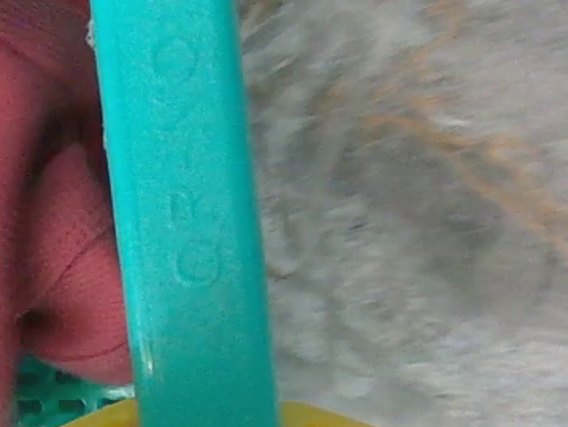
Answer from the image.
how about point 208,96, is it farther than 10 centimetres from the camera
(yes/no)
no
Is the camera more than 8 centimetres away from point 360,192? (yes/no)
yes
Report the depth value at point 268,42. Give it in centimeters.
17.8
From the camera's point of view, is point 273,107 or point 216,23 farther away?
point 273,107
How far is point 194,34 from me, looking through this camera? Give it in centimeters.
6.5
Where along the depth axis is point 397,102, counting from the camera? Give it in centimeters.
17.4
